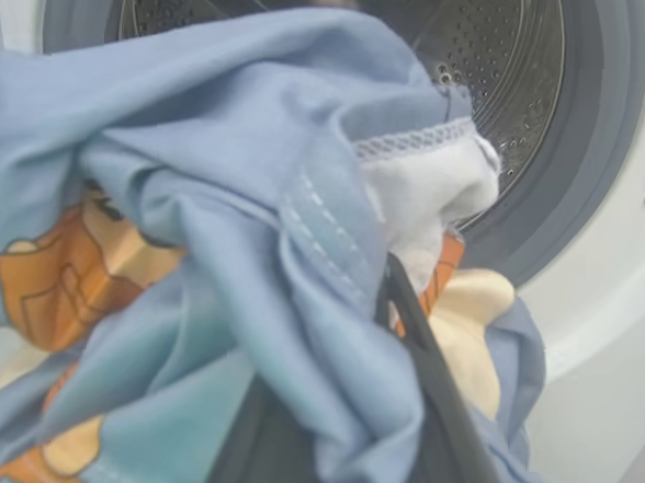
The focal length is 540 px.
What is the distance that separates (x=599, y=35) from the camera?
0.859ft

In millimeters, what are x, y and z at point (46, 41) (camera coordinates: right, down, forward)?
(-131, -96, 253)

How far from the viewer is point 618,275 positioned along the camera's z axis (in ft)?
1.161

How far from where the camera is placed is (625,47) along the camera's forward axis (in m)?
0.262

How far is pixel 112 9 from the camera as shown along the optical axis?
25.0 centimetres

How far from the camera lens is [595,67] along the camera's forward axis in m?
0.277

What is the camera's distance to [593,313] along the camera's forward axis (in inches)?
14.48

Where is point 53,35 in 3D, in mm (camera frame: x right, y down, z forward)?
(-128, -98, 251)

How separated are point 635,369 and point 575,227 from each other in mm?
132

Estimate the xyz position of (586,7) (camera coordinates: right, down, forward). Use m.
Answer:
(0.140, -0.124, 0.259)

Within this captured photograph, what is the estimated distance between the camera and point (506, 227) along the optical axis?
1.178 feet

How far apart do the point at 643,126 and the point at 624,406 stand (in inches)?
9.02

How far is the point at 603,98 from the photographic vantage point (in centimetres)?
28.1

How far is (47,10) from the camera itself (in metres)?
0.245
